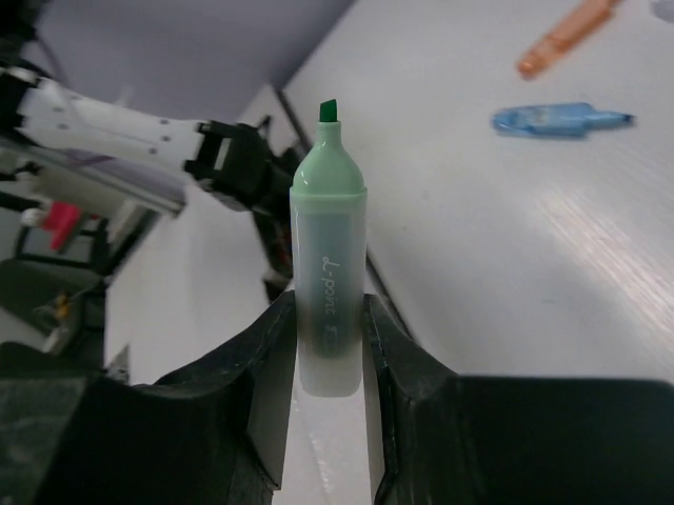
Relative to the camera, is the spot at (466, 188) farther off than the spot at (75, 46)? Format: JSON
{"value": false}
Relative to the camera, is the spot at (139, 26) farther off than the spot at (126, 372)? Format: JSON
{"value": false}
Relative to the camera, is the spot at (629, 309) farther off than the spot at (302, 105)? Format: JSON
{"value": false}
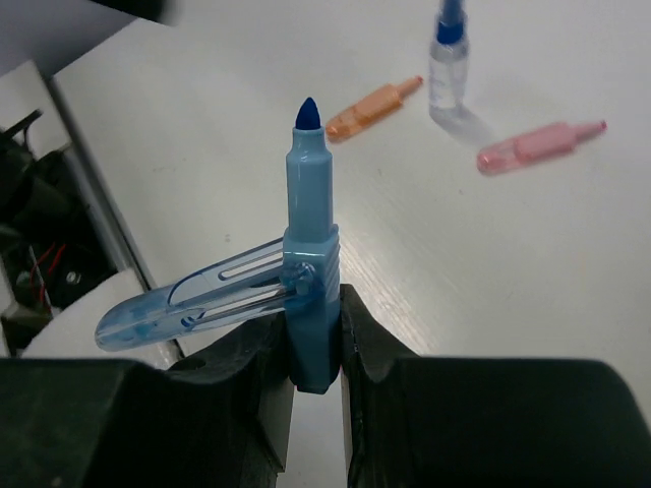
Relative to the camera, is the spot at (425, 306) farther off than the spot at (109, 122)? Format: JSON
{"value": false}
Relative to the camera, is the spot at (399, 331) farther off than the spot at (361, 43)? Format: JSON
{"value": false}
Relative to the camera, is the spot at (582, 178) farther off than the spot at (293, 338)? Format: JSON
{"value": true}
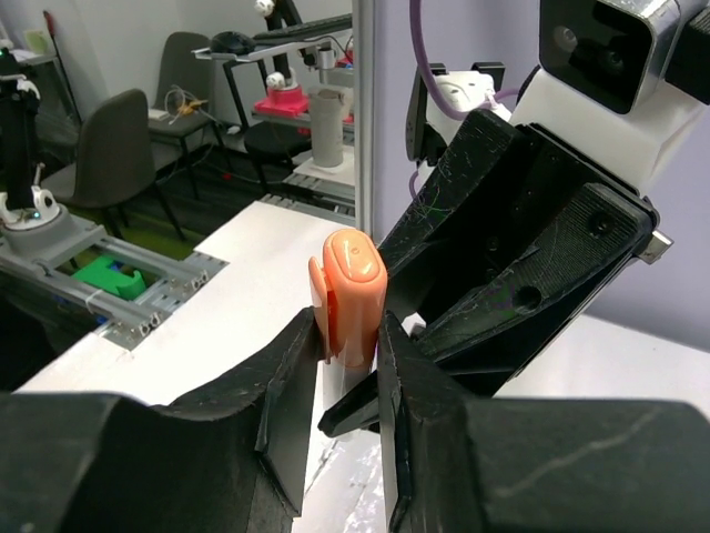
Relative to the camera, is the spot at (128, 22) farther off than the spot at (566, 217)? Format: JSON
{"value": true}
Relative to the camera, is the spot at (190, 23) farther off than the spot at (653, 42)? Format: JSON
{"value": true}
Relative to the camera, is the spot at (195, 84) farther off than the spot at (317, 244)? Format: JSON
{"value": true}
